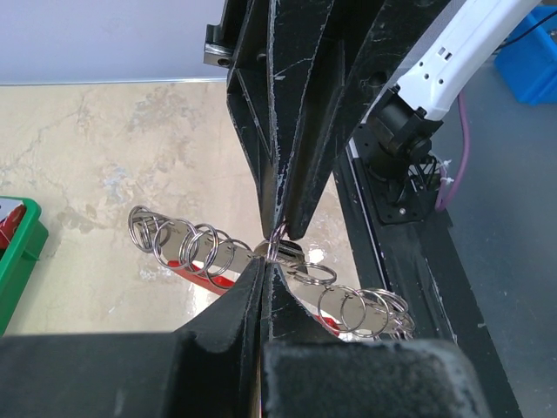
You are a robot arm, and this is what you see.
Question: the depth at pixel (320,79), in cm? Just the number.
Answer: 13.9

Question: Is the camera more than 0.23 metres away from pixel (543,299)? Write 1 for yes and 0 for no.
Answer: 1

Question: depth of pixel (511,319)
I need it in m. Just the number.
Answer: 0.446

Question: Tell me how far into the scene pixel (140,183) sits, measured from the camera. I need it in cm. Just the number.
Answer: 51.9

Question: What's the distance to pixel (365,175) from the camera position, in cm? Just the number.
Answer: 55.1

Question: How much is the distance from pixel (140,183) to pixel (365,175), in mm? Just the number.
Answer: 354

